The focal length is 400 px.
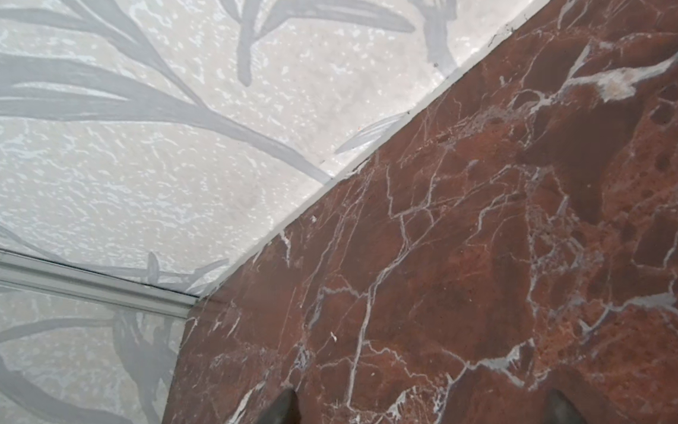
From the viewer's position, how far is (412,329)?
0.929ft

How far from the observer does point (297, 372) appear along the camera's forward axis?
0.39 m

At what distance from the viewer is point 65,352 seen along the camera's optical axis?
2.169 ft

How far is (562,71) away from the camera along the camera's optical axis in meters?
0.24

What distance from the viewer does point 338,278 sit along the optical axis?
38.5 cm

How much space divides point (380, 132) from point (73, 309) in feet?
1.78

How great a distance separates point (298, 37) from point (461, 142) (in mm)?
173

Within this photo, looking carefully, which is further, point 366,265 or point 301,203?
point 301,203

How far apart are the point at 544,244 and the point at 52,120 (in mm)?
477

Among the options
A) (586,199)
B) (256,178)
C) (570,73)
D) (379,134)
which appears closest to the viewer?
(586,199)

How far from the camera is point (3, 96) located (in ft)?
1.43

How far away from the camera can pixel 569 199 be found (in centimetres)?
21.1

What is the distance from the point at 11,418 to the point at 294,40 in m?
0.58

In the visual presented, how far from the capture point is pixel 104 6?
35.6cm

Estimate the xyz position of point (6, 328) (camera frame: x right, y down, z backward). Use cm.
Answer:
(-42.9, 14.0, -63.9)

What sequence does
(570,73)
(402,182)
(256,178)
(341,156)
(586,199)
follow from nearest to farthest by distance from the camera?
(586,199) < (570,73) < (402,182) < (341,156) < (256,178)

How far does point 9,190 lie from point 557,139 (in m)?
0.60

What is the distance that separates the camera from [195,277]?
708 mm

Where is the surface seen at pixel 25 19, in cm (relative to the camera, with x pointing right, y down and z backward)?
(-25.0, -14.9, -37.1)

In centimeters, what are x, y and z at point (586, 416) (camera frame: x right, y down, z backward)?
(11.4, 8.8, -17.3)

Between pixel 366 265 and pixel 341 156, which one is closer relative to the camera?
pixel 366 265

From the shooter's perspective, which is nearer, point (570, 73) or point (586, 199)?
point (586, 199)

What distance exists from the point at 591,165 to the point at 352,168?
0.27m
